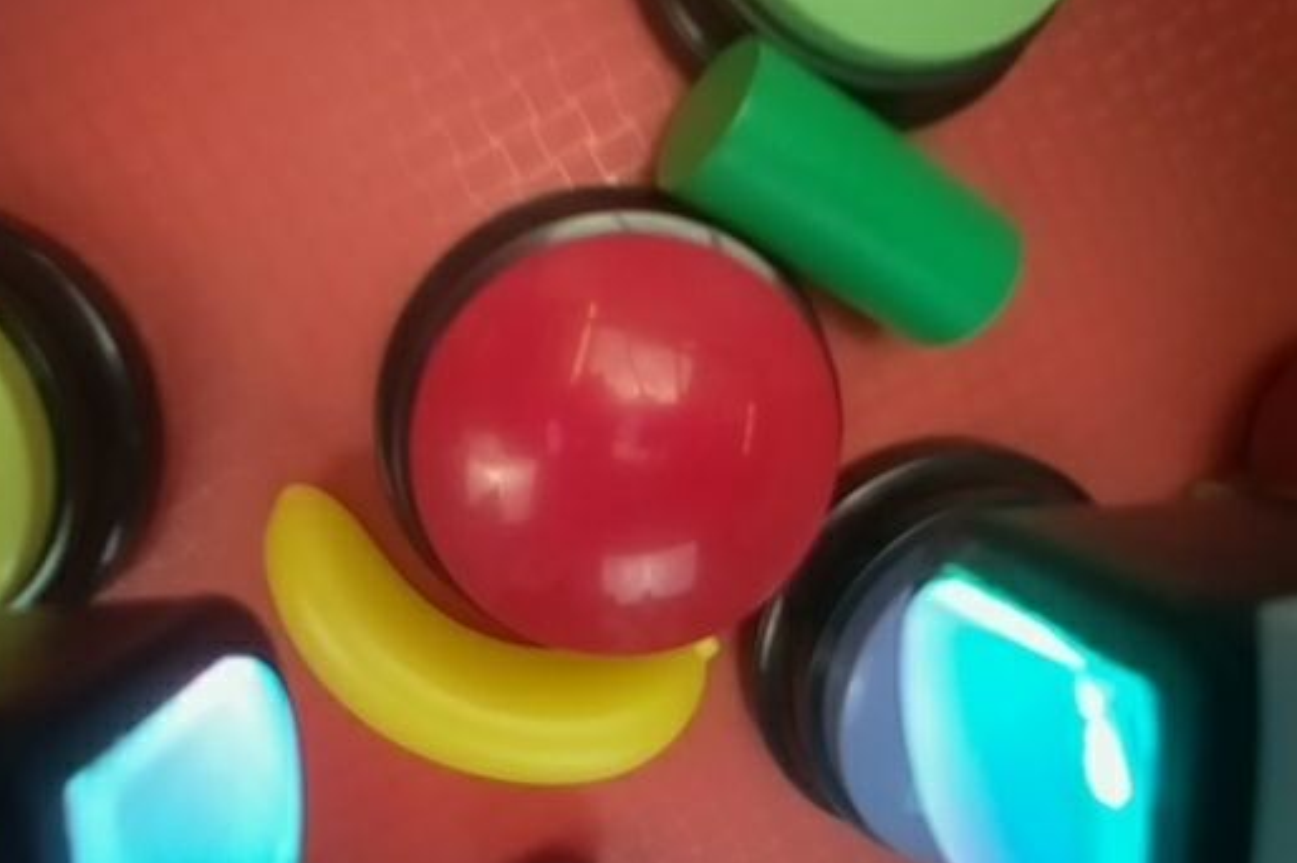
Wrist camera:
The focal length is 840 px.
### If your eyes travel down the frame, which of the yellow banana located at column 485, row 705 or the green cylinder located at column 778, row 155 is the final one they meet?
The yellow banana

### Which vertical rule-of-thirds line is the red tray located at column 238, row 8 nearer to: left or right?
Left

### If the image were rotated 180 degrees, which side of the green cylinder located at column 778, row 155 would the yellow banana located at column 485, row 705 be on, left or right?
Right

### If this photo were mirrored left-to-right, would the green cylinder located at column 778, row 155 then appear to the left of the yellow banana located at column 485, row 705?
Yes

